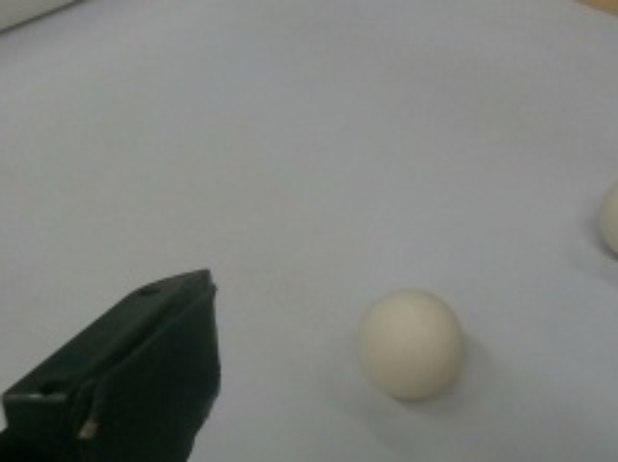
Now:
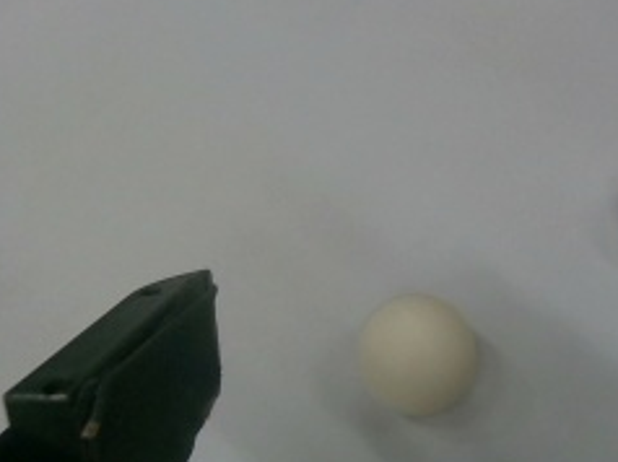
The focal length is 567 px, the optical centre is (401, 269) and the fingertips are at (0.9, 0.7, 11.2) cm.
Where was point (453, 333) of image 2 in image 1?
[445, 323]
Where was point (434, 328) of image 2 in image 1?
[429, 317]
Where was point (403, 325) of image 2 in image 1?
[402, 314]
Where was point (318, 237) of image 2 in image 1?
[315, 251]
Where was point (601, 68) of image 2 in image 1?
[564, 112]
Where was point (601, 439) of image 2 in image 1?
[585, 424]
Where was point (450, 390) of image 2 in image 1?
[441, 377]
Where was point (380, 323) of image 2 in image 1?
[380, 312]
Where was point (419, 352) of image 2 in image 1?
[415, 339]
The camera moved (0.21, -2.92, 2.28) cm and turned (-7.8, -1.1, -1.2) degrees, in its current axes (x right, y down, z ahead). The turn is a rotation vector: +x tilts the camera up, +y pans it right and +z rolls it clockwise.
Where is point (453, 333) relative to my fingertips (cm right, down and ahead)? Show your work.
Same point in image 1: (445, 323)
Lens distortion: small
With the camera's turn undone = (445, 323) rotated by (7.8, 1.1, 1.2) degrees = (455, 247)
Parallax in y = 247 − 333 = -86 px
Pixels from centre = 247 − 269 = -22 px
Depth = (focal length × move down − pixels from centre × move ahead) / parallax = (567 × (-2.92) − (-22) × 2.28) / (-86) = (-1655.64 − (-50.16)) / (-86) = -1605.48 / (-86) = 18.7 cm
Right of the camera = (x − centre x) × depth / focal length = (453 − 401) × 18.7 / 567 = 1.7 cm
Down from the camera = (y − centre y) × depth / focal length = (333 − 269) × 18.7 / 567 = 2.1 cm
From the fingertips = (right, down, depth) − fingertips = (1.7, 2.1, 18.7) − (0.9, 0.7, 11.2) = (0.8, 1.4, 7.5) cm
Is that point where the fingertips would close? no
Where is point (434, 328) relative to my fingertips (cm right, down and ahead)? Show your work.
Same point in image 1: (429, 317)
Lens distortion: small
With the camera's turn undone = (429, 317) rotated by (7.8, 1.1, 1.2) degrees = (440, 240)
Parallax in y = 240 − 328 = -88 px
Pixels from centre = 240 − 269 = -29 px
Depth = (focal length × move down − pixels from centre × move ahead) / parallax = (567 × (-2.92) − (-29) × 2.28) / (-88) = (-1655.64 − (-66.12)) / (-88) = -1589.52 / (-88) = 18.1 cm
Right of the camera = (x − centre x) × depth / focal length = (434 − 401) × 18.1 / 567 = 1.1 cm
Down from the camera = (y − centre y) × depth / focal length = (328 − 269) × 18.1 / 567 = 1.9 cm
From the fingertips = (right, down, depth) − fingertips = (1.1, 1.9, 18.1) − (0.9, 0.7, 11.2) = (0.2, 1.2, 6.9) cm
Is that point where the fingertips would close? no
